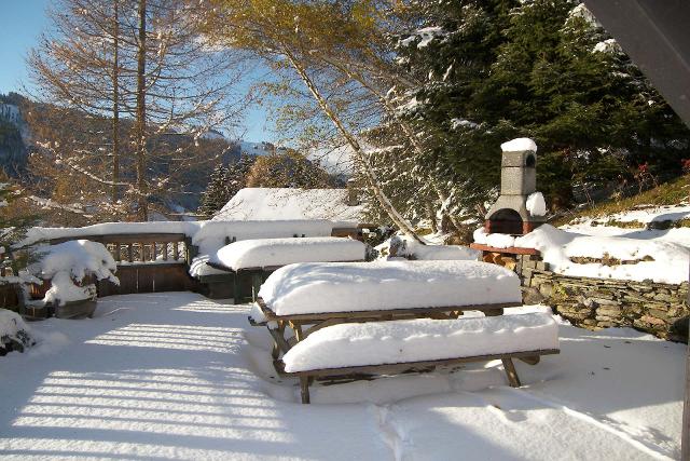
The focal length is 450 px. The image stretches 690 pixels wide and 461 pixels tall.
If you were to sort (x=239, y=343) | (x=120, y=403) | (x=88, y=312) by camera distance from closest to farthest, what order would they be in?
(x=120, y=403)
(x=239, y=343)
(x=88, y=312)

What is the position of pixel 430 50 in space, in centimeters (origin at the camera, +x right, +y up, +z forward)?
(180, 379, 944)

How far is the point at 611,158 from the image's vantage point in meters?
8.12

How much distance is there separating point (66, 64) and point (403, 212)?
9.05m

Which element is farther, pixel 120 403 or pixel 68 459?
pixel 120 403

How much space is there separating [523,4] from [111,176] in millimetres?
10276

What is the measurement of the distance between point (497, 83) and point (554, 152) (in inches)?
68.3

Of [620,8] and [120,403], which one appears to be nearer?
[620,8]

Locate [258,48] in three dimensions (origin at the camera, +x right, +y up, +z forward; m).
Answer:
(-1.95, 4.09, 10.07)

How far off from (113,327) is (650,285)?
5.88m

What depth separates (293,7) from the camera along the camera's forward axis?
9.69 m

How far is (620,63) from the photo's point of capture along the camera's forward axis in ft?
26.6

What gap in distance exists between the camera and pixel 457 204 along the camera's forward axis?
1019cm

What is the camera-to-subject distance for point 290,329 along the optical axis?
5.55 metres

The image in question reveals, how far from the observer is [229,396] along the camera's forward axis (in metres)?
3.22

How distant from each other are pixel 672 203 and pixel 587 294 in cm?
277

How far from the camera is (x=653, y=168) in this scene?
8.29m

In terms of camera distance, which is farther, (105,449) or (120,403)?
(120,403)

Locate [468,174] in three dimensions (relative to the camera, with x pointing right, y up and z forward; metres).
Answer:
(2.53, 1.15, 9.17)

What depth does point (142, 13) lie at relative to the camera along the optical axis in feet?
35.5

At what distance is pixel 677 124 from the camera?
7.96 m

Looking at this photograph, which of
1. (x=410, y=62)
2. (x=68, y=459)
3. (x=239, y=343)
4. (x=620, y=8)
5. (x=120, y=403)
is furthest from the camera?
(x=410, y=62)

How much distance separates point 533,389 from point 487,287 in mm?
889
